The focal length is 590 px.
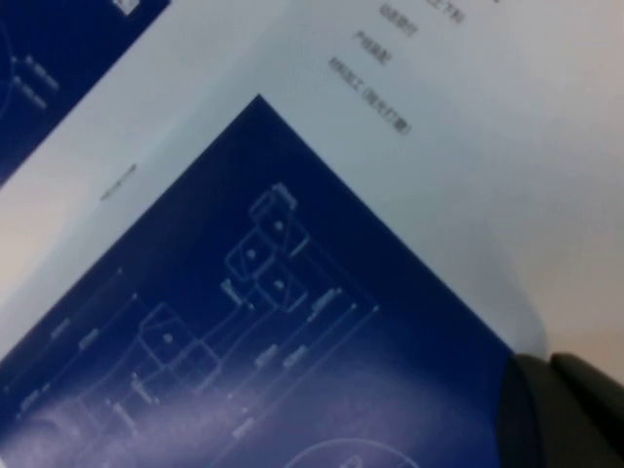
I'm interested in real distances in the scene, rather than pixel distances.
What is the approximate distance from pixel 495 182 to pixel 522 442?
0.05 m

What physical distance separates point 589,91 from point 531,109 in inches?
0.44

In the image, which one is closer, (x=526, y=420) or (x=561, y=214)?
(x=526, y=420)

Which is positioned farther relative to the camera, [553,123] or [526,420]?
[553,123]

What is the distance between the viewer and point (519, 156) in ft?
0.40

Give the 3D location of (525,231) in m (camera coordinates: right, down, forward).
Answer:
(0.044, -0.003, 0.122)

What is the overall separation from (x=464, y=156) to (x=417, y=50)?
25 millimetres

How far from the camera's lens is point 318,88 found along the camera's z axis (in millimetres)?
130

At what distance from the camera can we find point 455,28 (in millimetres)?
124

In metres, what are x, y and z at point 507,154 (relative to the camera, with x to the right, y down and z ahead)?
(0.040, -0.019, 0.122)

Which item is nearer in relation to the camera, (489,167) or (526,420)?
(526,420)

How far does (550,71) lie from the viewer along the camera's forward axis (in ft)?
0.40

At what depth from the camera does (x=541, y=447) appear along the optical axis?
3.39 inches

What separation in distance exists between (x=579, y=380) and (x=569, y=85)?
0.06 meters

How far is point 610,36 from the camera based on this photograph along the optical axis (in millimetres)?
118

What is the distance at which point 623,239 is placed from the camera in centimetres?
11.8

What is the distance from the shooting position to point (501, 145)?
0.12 m

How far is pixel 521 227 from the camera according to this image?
12.2 cm

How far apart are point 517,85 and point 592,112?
16mm

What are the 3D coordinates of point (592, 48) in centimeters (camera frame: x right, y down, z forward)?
(5.6, -3.9, 11.9)

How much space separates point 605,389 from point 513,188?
0.04 meters
